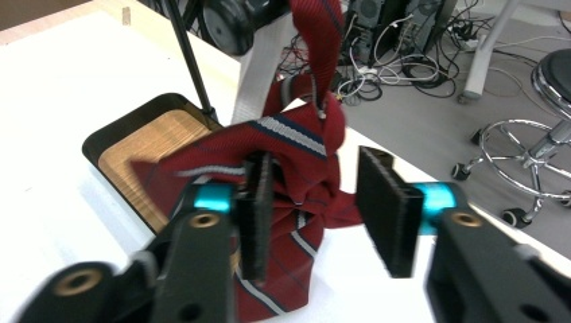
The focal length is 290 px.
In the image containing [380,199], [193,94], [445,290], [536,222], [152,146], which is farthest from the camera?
[536,222]

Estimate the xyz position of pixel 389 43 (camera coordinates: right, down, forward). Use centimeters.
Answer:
(52.3, -58.7, 145.8)

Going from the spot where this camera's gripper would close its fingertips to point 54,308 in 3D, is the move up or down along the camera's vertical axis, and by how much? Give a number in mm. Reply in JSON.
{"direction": "down", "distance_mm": 17}

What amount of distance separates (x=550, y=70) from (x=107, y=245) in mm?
966

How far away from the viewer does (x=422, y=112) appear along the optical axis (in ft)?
4.140

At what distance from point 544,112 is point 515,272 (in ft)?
5.331

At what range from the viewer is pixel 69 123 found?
30.0cm

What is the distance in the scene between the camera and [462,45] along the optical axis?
5.041ft

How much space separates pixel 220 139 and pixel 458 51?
1.812m

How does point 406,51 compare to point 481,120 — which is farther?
point 406,51

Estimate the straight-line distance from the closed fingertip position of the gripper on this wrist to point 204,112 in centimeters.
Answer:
18.7

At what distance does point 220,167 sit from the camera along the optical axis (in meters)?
0.110

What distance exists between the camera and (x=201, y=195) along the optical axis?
3.18 inches

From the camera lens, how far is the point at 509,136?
1020 millimetres

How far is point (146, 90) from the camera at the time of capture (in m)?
0.331

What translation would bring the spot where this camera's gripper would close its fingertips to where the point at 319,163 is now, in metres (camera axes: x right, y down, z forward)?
(0.005, -0.006, 0.006)

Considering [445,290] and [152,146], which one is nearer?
[445,290]

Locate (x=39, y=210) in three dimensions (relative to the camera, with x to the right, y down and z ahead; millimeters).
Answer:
(-201, 41, 238)

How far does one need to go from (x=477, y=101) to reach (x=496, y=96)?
106 mm

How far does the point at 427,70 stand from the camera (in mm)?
1431

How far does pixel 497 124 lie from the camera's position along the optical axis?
103.1 cm

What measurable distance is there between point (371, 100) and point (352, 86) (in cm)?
11.7

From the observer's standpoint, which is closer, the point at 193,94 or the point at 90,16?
the point at 193,94

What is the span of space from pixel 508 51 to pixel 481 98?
0.481m

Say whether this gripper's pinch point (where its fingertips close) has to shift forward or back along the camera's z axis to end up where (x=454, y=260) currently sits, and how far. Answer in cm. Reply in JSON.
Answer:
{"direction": "back", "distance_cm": 5.1}

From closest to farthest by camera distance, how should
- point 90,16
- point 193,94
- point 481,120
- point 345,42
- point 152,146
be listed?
point 152,146 → point 193,94 → point 90,16 → point 481,120 → point 345,42

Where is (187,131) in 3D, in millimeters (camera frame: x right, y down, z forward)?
(-92, -28, 278)
